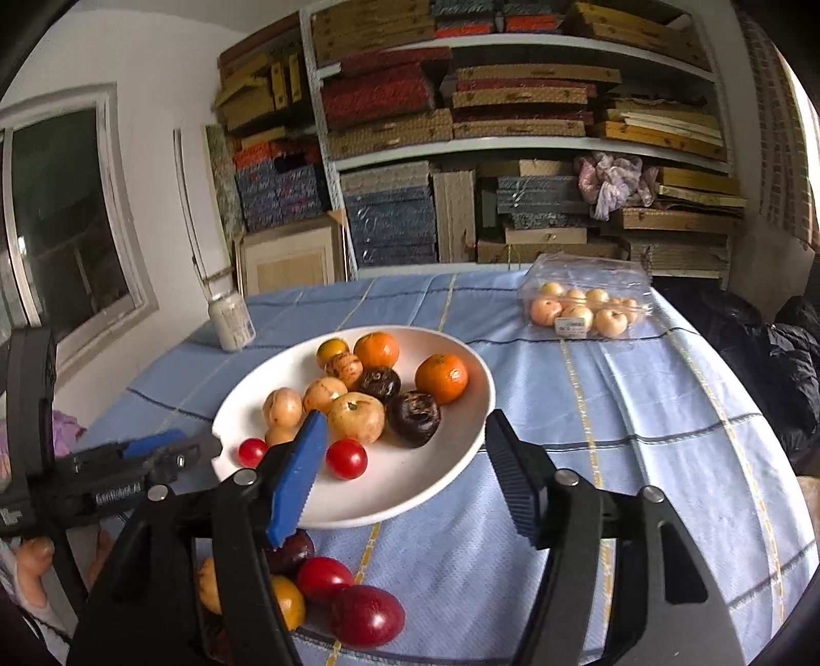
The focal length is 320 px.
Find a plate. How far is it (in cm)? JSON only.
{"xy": [403, 477], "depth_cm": 21.2}
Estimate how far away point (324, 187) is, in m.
1.324
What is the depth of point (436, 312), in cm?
46.5
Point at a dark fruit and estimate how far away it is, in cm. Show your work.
Position in the image: (414, 415)
Opposite edges: (398, 435), (430, 394)
Size in pixels = √((430 − 398)² + (435 − 394)²) = 52 px
True size ≈ 4.3 cm
Distance = focal length × true size ÷ size in pixels = 320 × 4.3 ÷ 52 = 26.5 cm
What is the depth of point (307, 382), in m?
0.339
